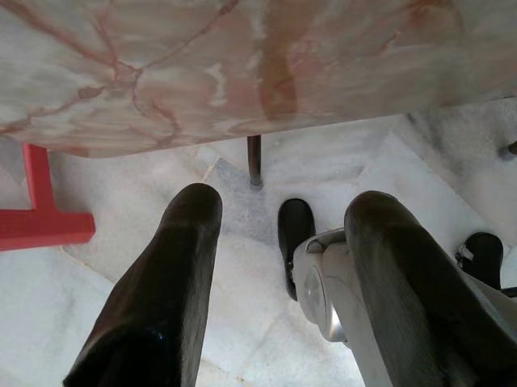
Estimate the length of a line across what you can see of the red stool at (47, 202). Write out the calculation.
Physical span ≈ 15.9 cm
Opposite edges: (47, 156), (47, 245)
Apparent span = 245 − 156 = 89 px
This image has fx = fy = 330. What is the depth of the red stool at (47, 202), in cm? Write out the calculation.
Distance from the camera = focal length × physical span ÷ apparent span = 330 × 15.9 ÷ 89 = 59.0 cm
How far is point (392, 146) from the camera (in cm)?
63.8
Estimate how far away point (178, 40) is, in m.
0.161
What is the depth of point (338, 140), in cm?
64.1
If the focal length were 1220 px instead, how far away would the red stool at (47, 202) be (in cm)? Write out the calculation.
Distance from the camera = focal length × physical span ÷ apparent span = 1220 × 15.9 ÷ 89 = 218.0 cm
